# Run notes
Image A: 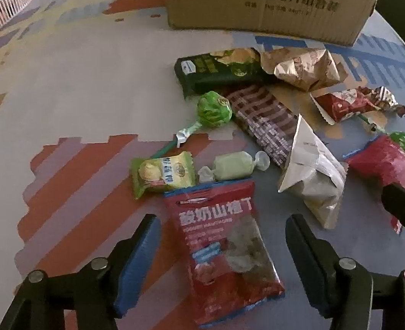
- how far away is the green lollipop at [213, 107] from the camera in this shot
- 15.9 centimetres.
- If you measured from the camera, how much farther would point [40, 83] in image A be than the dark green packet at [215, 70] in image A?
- 2.8 centimetres.
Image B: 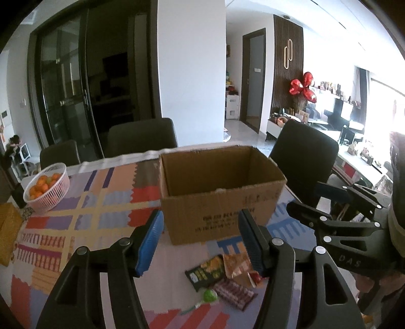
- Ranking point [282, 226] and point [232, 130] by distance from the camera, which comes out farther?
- Point [232, 130].
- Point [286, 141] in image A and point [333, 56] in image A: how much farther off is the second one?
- 6.0 centimetres.
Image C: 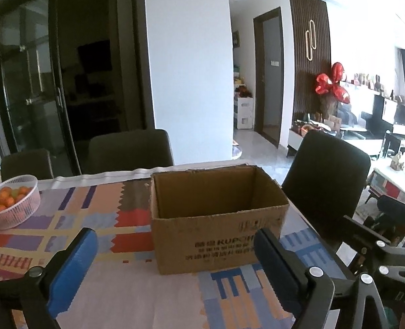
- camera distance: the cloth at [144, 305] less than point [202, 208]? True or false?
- True.
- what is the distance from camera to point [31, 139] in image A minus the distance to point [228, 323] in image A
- 6.2 centimetres.
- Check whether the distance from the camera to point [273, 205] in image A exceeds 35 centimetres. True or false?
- False.
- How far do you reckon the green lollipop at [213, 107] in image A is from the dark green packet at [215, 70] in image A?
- 4.6 centimetres.
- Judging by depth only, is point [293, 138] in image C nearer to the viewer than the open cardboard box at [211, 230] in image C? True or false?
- False.
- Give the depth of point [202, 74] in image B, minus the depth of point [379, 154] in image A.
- 104.2 centimetres.
